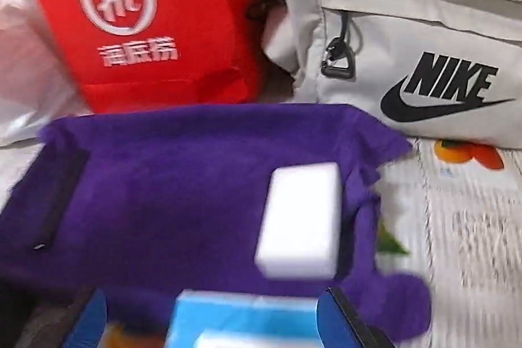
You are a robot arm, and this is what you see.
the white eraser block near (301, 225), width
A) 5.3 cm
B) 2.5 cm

A) 5.3 cm

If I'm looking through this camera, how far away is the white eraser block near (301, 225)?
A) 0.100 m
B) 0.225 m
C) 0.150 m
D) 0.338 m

B) 0.225 m

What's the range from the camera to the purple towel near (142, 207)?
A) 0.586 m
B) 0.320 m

B) 0.320 m

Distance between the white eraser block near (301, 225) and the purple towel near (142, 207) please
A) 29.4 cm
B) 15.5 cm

B) 15.5 cm

